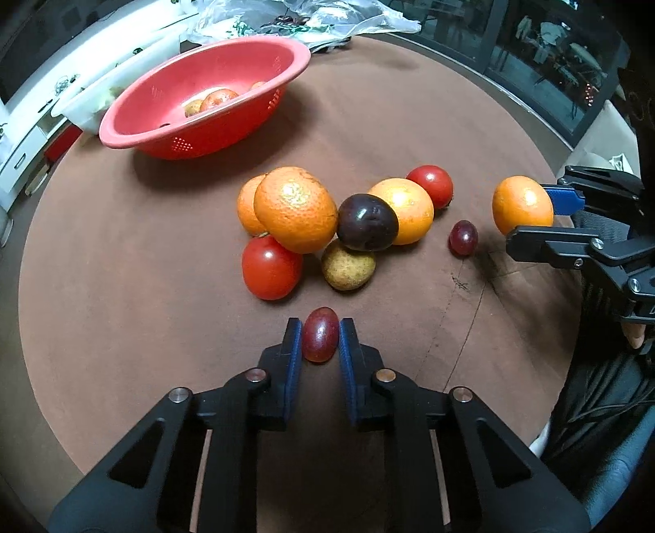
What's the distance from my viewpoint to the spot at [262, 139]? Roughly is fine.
about 186 mm

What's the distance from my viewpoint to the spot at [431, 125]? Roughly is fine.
about 201 mm

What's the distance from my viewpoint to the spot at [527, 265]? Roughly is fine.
about 142 mm

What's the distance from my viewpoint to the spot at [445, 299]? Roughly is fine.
about 134 mm

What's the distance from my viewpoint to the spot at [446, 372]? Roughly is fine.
about 117 mm

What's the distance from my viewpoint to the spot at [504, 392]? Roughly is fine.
about 109 mm

